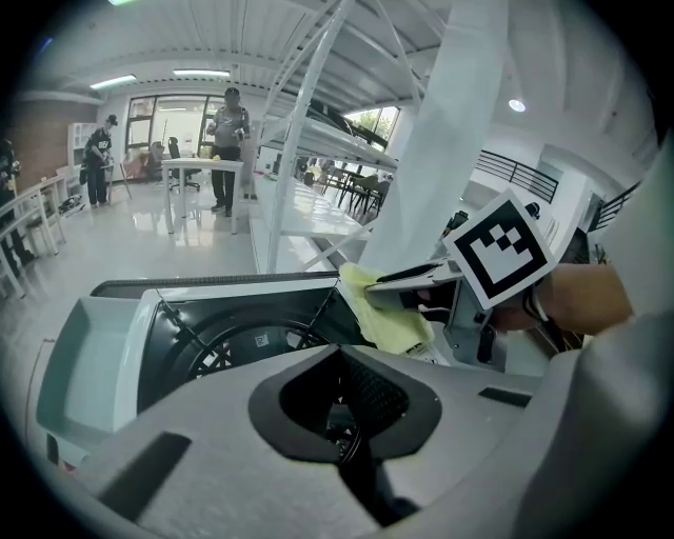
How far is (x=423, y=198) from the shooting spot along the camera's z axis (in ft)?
1.71

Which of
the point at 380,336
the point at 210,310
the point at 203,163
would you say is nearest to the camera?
the point at 210,310

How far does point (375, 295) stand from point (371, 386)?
0.13 metres

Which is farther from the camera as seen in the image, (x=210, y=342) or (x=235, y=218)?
(x=235, y=218)

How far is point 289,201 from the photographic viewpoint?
1001 millimetres

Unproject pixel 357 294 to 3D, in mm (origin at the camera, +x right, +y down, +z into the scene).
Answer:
(31, 38, 212)

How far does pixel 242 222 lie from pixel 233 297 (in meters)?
2.10

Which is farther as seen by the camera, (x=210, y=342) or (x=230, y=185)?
(x=230, y=185)

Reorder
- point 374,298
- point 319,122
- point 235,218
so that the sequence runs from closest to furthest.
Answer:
1. point 374,298
2. point 319,122
3. point 235,218

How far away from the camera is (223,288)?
0.520 feet

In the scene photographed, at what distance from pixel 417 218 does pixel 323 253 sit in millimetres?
445

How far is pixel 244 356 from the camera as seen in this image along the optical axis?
11.4 centimetres

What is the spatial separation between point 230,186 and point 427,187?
2.29 m

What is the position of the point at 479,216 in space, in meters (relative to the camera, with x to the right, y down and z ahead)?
(0.101, -0.035, 0.085)

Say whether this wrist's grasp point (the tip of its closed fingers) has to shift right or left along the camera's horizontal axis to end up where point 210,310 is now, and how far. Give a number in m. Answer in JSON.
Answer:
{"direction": "left", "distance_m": 0.131}

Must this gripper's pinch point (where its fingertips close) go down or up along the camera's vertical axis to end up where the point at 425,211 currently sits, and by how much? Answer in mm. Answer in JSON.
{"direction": "up", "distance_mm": 262}

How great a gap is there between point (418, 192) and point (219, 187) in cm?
252.6

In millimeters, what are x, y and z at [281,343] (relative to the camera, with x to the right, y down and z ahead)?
(-49, 72, 133)

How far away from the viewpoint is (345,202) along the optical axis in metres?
3.49

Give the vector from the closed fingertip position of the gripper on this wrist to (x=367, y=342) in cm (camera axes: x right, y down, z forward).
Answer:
(2.8, 3.2, 5.5)

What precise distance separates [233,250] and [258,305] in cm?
153.6

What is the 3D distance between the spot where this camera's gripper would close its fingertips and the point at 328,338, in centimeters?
4.6

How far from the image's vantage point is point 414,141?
0.50 metres

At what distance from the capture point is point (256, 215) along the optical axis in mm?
1843

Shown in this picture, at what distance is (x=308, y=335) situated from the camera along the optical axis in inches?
5.79

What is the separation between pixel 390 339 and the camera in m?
0.17

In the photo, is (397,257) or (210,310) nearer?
(210,310)
